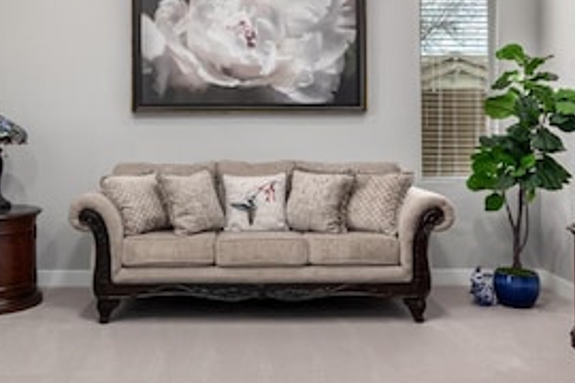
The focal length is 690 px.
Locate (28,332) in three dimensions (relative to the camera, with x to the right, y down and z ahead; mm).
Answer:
(-1496, 806, 3960)

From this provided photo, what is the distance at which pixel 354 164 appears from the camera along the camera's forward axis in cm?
496

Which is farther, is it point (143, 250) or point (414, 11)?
point (414, 11)

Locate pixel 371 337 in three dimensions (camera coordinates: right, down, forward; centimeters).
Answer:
(46, 80, 400)

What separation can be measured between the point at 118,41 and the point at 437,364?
3167 mm

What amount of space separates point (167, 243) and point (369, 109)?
1917mm

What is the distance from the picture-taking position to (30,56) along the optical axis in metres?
4.97

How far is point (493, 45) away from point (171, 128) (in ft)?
8.25

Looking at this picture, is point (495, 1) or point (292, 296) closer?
point (292, 296)

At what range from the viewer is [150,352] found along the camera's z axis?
12.0ft

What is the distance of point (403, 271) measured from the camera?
4260 millimetres

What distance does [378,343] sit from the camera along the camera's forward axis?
389 centimetres

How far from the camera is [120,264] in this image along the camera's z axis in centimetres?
418

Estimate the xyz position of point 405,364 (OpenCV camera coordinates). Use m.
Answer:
(0.58, 0.84, 3.55)

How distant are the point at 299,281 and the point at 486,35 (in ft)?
8.10

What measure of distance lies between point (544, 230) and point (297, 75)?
7.02 feet

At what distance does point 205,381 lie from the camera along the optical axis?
3.26 meters

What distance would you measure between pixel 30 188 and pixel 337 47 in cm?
253

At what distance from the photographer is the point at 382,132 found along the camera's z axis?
5.21 meters

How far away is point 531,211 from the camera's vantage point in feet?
17.5

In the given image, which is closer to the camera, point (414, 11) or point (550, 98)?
point (550, 98)
